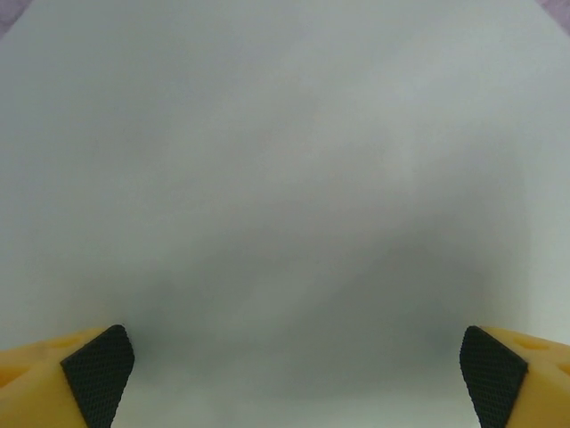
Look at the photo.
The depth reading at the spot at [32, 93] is 88 mm.
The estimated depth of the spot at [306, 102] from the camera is 91 mm.
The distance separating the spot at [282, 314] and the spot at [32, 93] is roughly 86 mm.
